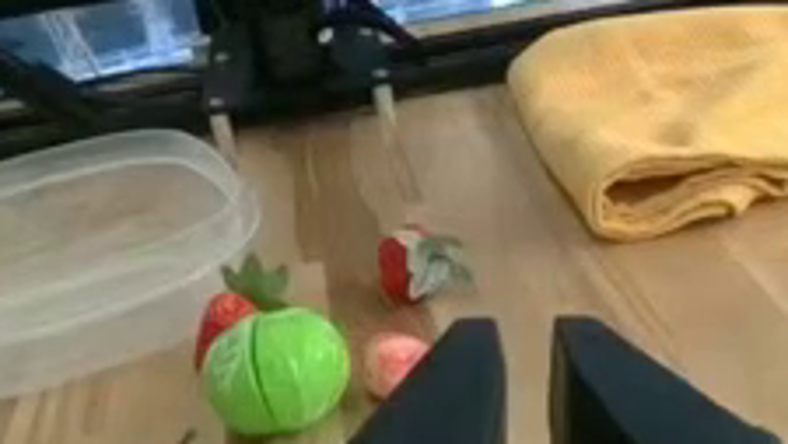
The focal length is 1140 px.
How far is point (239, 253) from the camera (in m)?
0.540
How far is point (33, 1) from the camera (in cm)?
114.3
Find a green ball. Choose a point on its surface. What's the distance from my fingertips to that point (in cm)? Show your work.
Where the fingertips would meet: at (536, 366), depth: about 10.9 cm
Green ball: at (278, 361), depth: about 40.2 cm
Ahead = object depth - fingertip depth = 40.2 - 10.9 = 29.3 cm
Right of the fingertips: about -6.3 cm
Down from the fingertips: about 4.8 cm
Straight-line distance = sqrt(ahead^2 + right^2 + down^2) = sqrt(29.3^2 + (-6.3)^2 + 4.8^2) = 30.4 cm
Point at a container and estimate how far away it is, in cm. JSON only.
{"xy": [43, 260], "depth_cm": 57.7}
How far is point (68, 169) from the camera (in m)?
0.685
